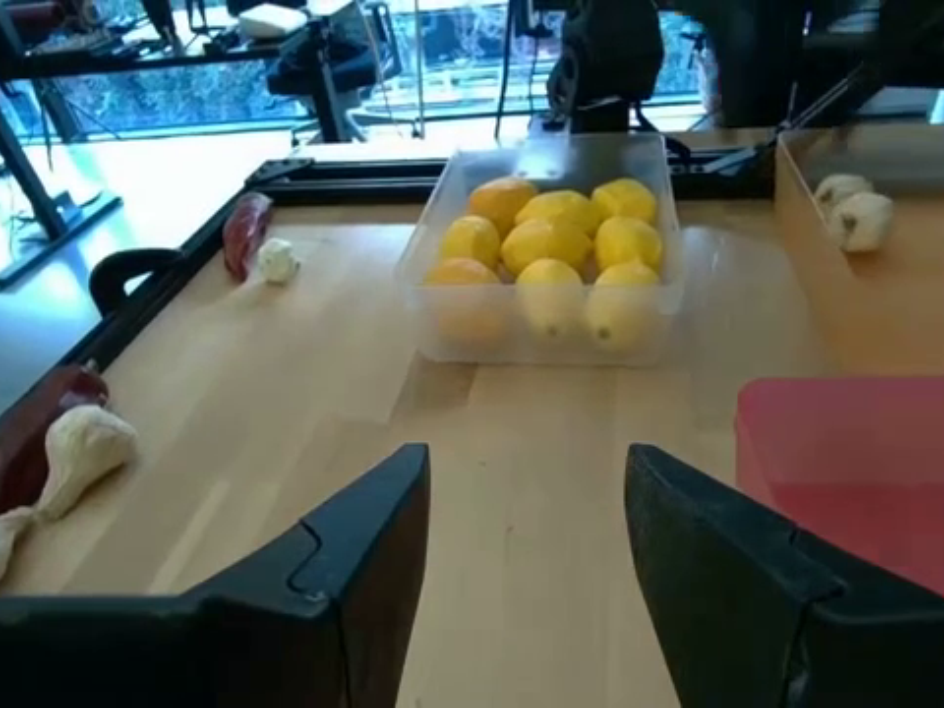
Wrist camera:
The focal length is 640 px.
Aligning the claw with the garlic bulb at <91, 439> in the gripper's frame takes 23.7 centimeters left and 11.5 centimeters down.
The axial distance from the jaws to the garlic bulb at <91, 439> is 23.6 centimeters.
